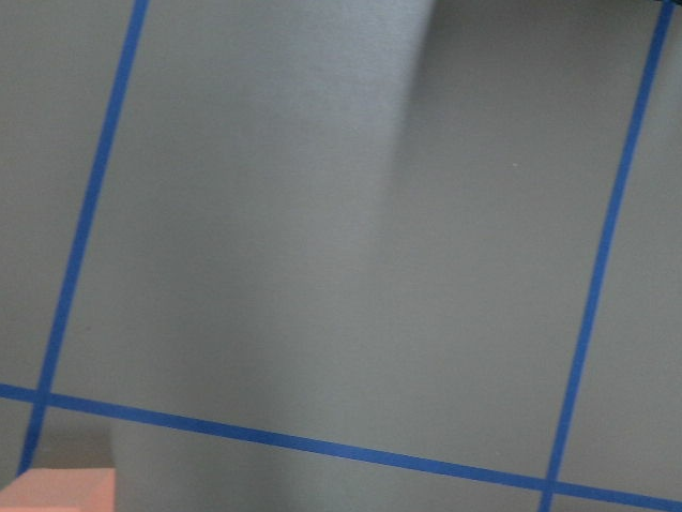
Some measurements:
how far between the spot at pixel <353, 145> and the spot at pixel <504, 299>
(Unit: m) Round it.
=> 0.17 meters
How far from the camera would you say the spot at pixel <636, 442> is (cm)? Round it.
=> 41 centimeters
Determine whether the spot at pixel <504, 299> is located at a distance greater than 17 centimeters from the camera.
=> Yes
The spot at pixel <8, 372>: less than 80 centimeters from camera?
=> Yes
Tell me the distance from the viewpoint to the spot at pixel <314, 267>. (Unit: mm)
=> 380 millimeters
